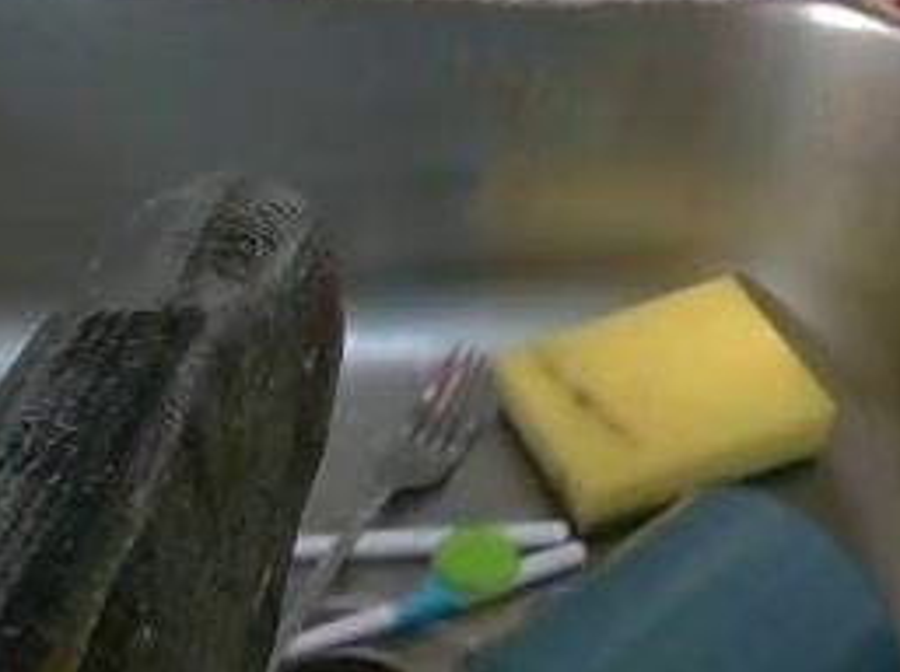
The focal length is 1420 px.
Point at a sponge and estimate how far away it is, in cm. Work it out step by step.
Location: (646, 404)
Edge pixels: (530, 447), (795, 355)
Apparent size = √((795 − 530)² + (447 − 355)²) = 281 px
Actual size ≈ 9.3 cm
Distance = focal length × actual size / apparent size = 1420 × 9.3 / 281 = 47.0 cm
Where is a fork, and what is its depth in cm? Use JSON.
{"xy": [453, 407], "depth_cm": 46.1}
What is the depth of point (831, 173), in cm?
46.0
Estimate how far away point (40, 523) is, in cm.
6.3
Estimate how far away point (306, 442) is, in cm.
9.6
